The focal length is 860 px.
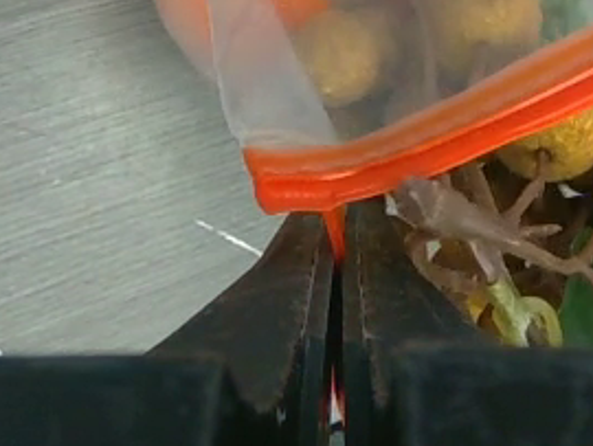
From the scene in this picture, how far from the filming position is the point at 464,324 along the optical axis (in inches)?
3.60

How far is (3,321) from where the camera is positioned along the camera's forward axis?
1.143 feet

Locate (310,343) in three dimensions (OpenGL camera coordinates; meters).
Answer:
(0.002, -0.012, -0.088)

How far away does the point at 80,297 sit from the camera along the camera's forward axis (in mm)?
356

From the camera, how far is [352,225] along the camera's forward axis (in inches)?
4.98

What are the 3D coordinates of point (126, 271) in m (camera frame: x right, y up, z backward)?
(-0.069, -0.019, -0.359)

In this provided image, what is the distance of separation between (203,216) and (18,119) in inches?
3.31

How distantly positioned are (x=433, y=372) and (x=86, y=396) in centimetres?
1.4

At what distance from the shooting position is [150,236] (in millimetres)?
357

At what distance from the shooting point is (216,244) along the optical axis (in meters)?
0.37

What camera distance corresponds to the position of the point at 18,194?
1.084 feet

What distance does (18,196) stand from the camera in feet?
1.09

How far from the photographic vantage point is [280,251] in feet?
0.38

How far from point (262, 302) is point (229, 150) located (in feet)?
0.86

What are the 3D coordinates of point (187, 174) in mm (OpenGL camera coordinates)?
(-44, 20, -352)

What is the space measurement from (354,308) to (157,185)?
0.859 ft

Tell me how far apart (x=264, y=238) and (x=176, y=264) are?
0.04 metres
